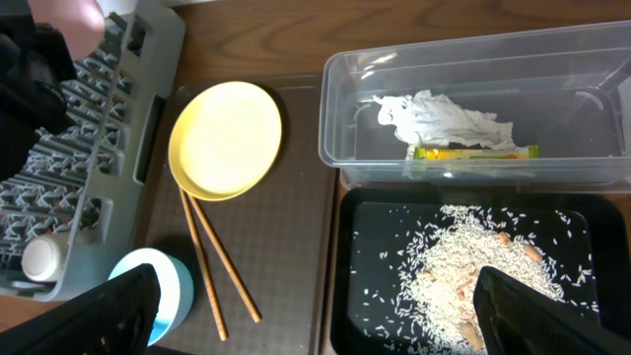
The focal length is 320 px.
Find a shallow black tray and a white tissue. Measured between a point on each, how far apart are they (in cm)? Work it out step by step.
Shallow black tray: at (376, 216), depth ≈ 39.4 cm
White tissue: at (435, 123), depth ≈ 38.1 cm
Difference across the image ≈ 13.1 cm
Depth difference = 39.4 - 38.1 = 1.3 cm
Total distance = √(difference across the image² + depth difference²) = √(13.1² + 1.3²) = 13.2 cm
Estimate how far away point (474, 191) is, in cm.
36.6
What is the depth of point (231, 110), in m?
0.496
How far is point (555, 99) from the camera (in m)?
0.371
